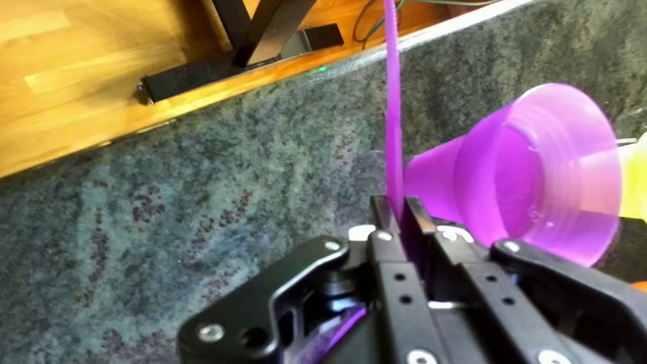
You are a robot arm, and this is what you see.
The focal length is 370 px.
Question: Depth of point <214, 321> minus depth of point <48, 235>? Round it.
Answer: -15 cm

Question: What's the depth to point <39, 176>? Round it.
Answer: 24 cm

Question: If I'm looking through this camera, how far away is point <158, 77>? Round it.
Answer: 102 cm

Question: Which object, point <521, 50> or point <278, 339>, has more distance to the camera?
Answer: point <521, 50>

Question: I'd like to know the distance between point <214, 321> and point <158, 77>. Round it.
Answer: 108 cm

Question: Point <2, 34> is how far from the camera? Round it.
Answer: 99 cm

